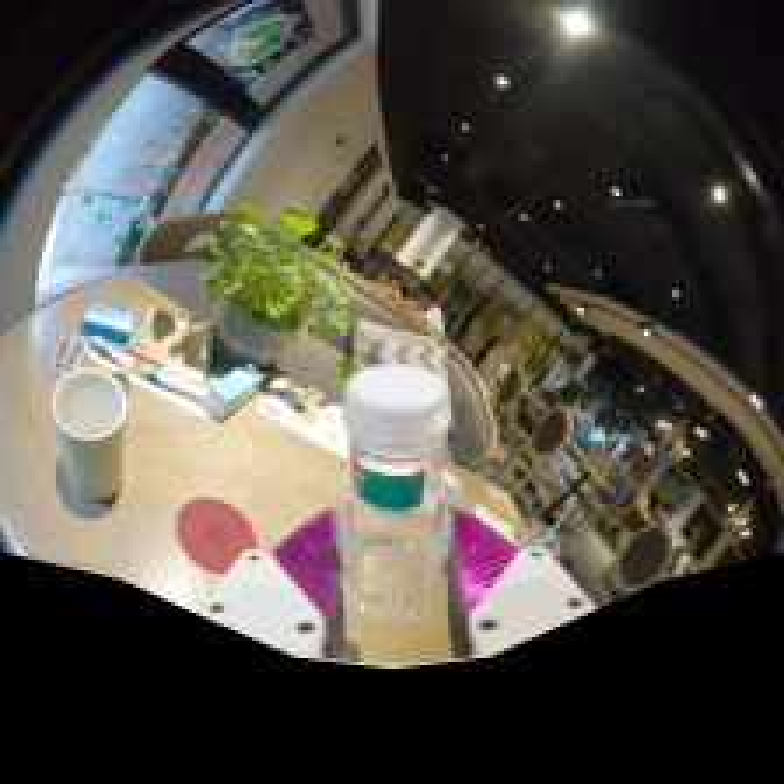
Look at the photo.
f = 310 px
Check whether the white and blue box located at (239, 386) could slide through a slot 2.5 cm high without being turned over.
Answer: No.
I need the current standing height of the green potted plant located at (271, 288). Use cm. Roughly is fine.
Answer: The green potted plant located at (271, 288) stands 27 cm high.
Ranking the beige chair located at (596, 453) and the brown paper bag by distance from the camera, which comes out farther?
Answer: Comparing the beige chair located at (596, 453) with the brown paper bag, the object at greater depth is the beige chair.
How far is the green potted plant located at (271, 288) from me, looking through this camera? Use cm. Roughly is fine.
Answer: The z-distance from the camera to the green potted plant located at (271, 288) is 42 cm.
